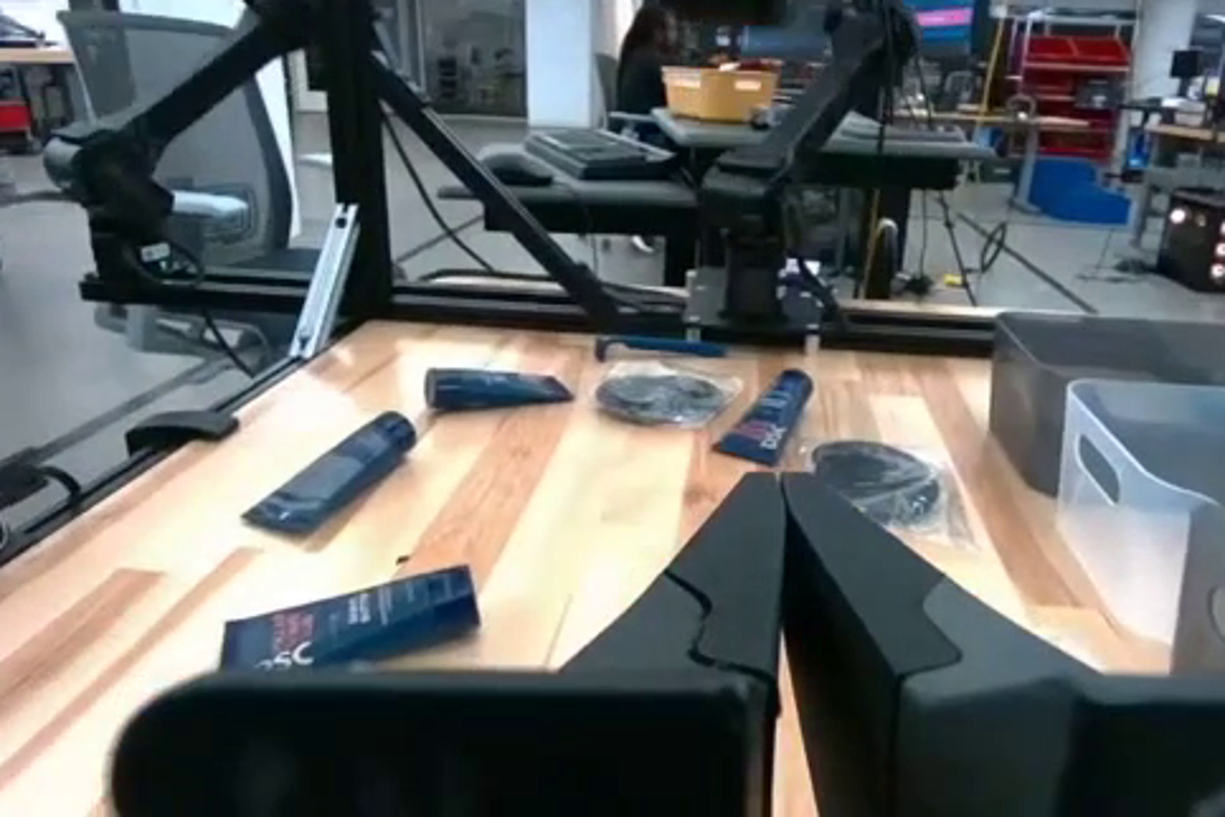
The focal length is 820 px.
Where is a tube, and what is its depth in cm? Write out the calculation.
Location: (336, 473)
Edge pixels: (268, 529), (411, 425)
Span in pixels = √((411 − 268)² + (529 − 425)²) = 177 px
Physical span ≈ 10.2 cm
Distance from the camera = focal length × physical span ÷ span in pixels = 820 × 10.2 ÷ 177 = 47.3 cm
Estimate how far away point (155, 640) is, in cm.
35.1
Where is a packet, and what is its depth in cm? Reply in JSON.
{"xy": [876, 475], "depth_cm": 52.1}
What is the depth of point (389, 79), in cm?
71.7
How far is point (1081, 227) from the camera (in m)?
4.733
